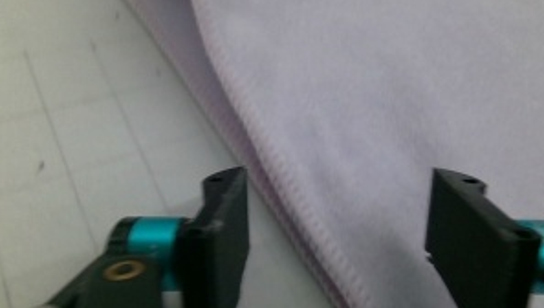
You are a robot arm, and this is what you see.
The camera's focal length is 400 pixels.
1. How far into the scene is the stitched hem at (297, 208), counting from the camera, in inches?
About 4.5 in
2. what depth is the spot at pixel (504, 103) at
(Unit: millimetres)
About 169 mm
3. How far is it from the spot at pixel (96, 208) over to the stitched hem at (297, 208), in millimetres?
About 54 mm
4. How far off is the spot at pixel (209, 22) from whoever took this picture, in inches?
About 5.5 in
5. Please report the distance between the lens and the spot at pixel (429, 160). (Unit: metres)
About 0.127 m
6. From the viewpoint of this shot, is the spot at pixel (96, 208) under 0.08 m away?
No
